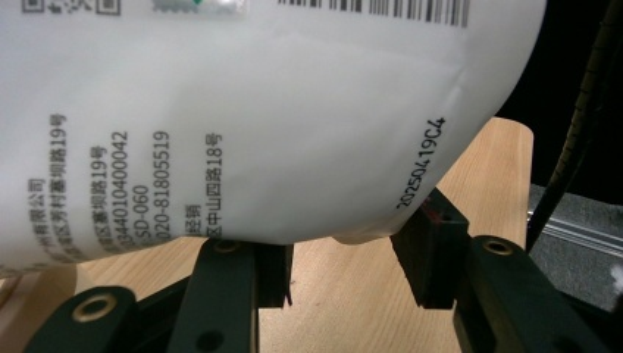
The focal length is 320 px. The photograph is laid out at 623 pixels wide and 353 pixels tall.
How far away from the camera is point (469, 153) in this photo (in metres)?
0.282

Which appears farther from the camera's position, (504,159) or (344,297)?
(504,159)

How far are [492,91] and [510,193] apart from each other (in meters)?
0.217

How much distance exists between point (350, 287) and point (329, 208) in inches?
5.28

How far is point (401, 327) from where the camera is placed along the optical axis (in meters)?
0.163

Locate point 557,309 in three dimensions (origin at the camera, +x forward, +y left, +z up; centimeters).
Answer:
(5.2, -4.0, -2.2)

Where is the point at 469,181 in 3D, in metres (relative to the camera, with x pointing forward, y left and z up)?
(0.252, -0.125, -0.004)

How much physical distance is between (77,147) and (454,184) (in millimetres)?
250

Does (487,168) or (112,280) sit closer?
(112,280)

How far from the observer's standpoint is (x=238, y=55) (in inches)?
1.97

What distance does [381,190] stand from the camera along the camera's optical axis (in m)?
0.064

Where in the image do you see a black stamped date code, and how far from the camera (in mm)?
(420,162), 63 mm

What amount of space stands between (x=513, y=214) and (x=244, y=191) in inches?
8.97

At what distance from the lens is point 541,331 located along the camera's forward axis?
48 mm

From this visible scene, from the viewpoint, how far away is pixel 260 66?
0.051 m

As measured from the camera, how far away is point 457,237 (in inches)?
2.75

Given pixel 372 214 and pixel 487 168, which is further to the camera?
pixel 487 168

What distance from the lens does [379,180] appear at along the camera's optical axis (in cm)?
6.2
